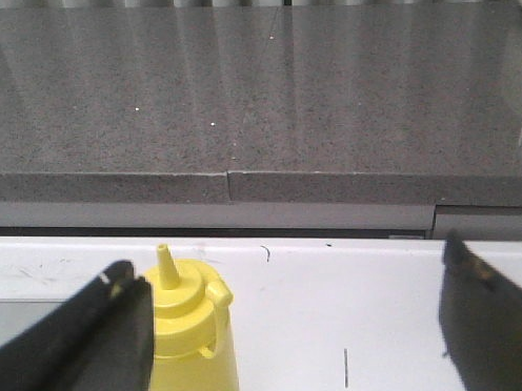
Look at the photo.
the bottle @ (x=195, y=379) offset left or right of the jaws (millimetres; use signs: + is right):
-56
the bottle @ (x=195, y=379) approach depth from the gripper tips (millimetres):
147
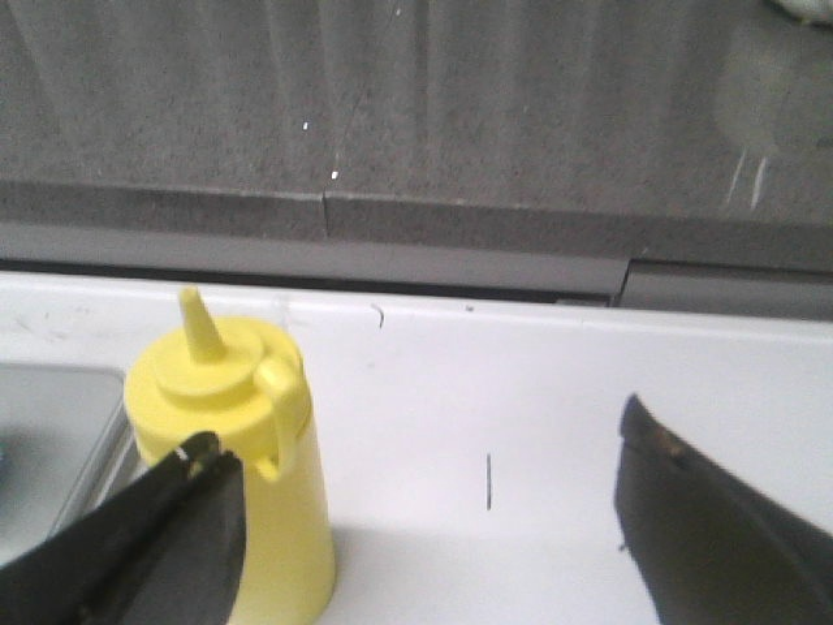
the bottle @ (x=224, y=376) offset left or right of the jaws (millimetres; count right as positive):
-65
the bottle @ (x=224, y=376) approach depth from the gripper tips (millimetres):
88
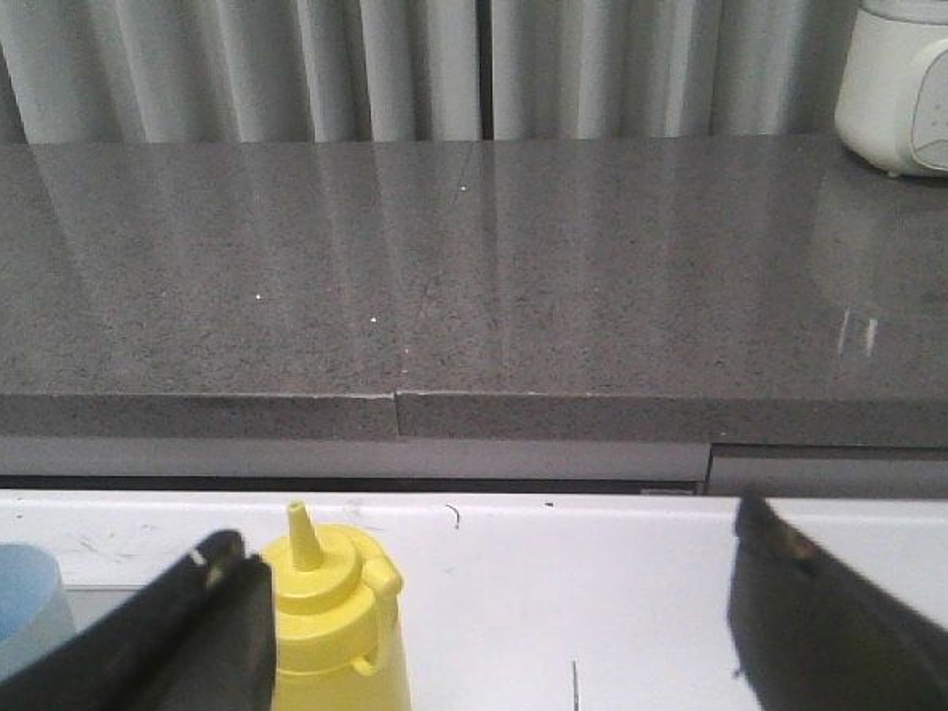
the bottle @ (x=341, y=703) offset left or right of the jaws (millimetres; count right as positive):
-58
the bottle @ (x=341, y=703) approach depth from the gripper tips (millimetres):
146
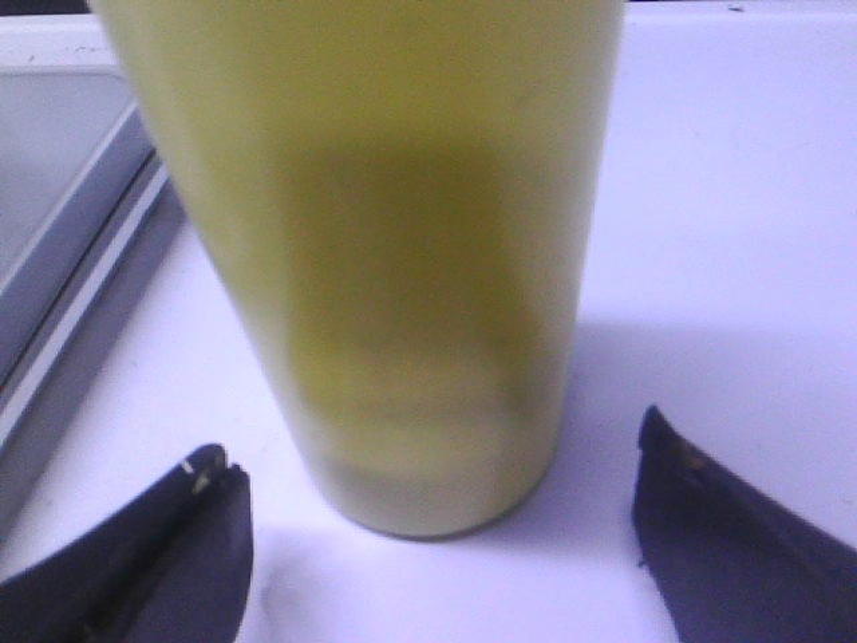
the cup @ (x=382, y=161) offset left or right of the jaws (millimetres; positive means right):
-7
